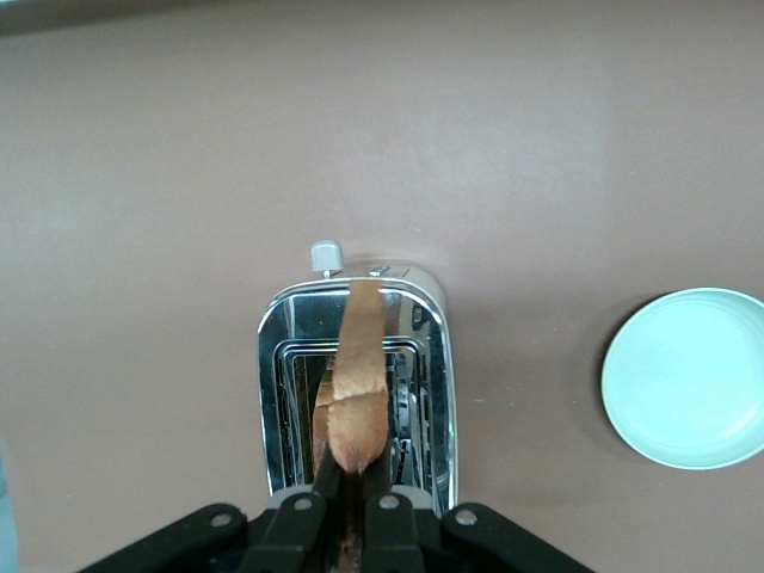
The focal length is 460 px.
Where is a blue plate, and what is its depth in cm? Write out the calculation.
Pixel: (683, 370)
Endpoints: (682, 291), (682, 467)
Apparent size = 467 - 291 = 176 px
Actual size ≈ 19.3 cm
Depth = focal length * actual size / apparent size = 460 * 19.3 / 176 = 50.4 cm
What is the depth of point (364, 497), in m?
0.12
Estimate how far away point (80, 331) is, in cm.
57.6
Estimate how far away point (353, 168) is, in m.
0.52
